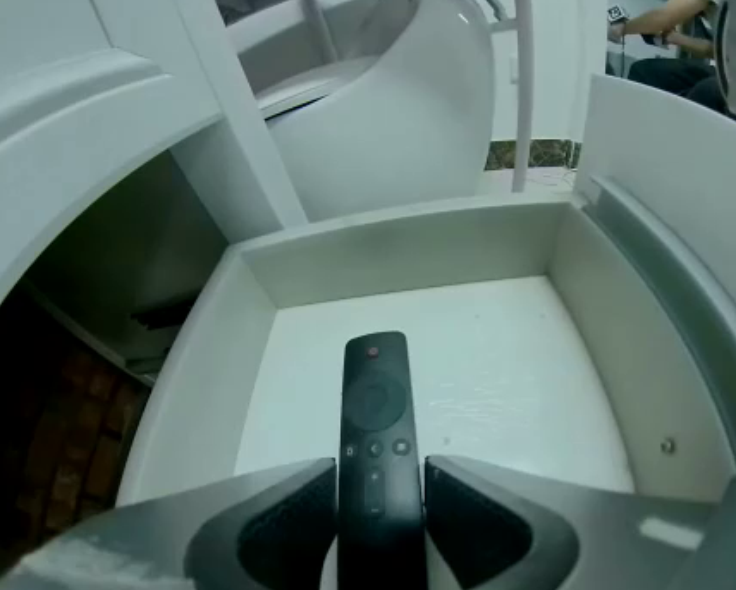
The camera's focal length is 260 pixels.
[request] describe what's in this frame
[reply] A gripper holds a black remote over an open, otherwise empty white drawer, with a white chair behind it and part of a person at the upper right.
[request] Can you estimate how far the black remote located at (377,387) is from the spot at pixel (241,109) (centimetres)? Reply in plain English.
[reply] The spot at pixel (241,109) and the black remote located at (377,387) sit about 17.4 cm from each other.
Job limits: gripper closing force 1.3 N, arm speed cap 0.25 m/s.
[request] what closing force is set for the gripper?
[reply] 1.3 N
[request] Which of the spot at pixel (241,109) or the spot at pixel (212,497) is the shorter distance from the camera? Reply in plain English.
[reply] In the comparison between the spot at pixel (241,109) and the spot at pixel (212,497), the closer to the camera is the spot at pixel (212,497).
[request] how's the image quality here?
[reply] A bit soft, with wide-angle distortion
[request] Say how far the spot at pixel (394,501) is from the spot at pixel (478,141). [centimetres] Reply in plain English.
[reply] The distance from the spot at pixel (394,501) to the spot at pixel (478,141) is 61.6 cm.
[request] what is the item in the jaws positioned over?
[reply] It's over the inside of an open white drawer.
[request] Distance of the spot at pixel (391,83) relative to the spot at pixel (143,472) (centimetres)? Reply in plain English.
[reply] distance from the spot at pixel (143,472) to the spot at pixel (391,83) is roughly 52.7 cm
